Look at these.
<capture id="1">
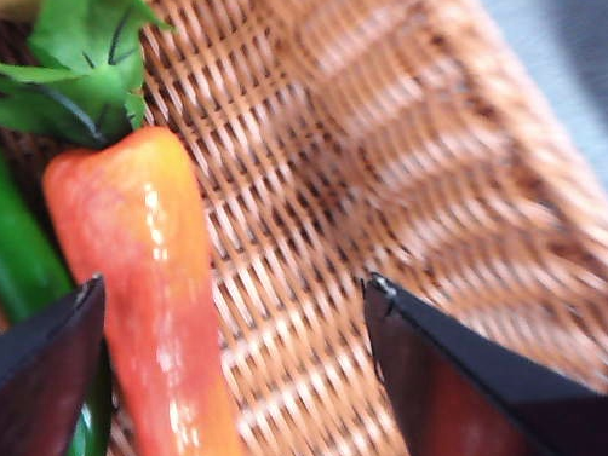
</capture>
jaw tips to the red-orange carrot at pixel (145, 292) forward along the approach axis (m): 0.010
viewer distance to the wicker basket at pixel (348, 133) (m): 0.187
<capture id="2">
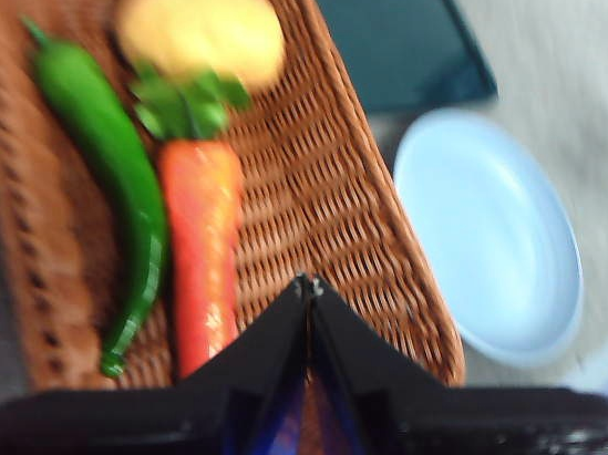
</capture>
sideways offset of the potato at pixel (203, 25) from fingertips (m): left: 0.055
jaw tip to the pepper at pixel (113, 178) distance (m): 0.146
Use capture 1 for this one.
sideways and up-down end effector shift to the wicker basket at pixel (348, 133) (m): right: 0.038, up: 0.022
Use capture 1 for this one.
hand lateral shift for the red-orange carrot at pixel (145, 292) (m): left: 0.024
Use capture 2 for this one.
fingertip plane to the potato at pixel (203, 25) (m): 0.161
